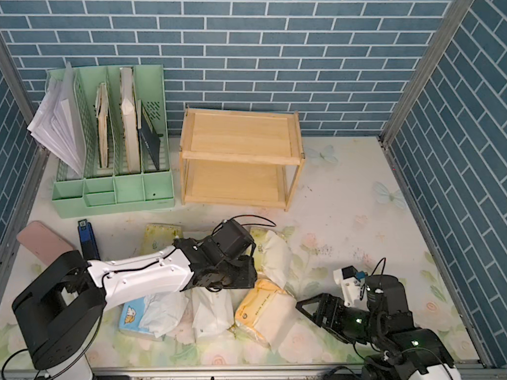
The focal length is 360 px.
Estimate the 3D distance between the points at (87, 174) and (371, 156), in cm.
91.9
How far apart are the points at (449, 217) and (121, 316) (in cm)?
88.4
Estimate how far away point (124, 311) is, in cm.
82.0
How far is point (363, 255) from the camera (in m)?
0.968
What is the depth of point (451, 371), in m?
0.549
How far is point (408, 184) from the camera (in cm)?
117.6
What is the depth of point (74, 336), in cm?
45.2
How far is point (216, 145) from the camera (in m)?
0.929
